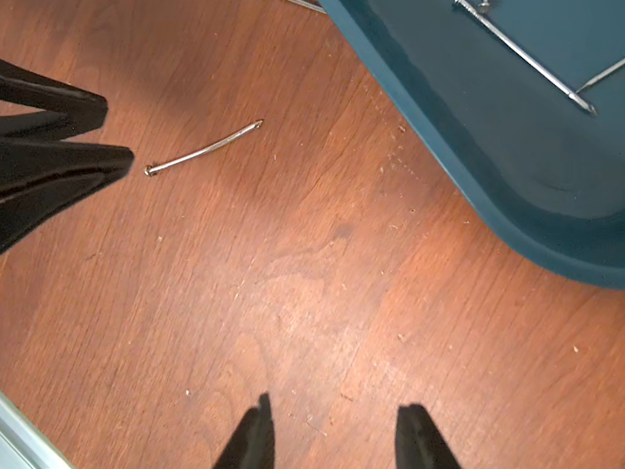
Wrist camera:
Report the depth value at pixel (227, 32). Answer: 223 mm
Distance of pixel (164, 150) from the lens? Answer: 243 mm
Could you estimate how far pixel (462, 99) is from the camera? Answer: 180 mm
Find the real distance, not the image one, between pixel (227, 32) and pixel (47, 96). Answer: 94 mm
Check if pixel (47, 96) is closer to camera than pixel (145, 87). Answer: yes
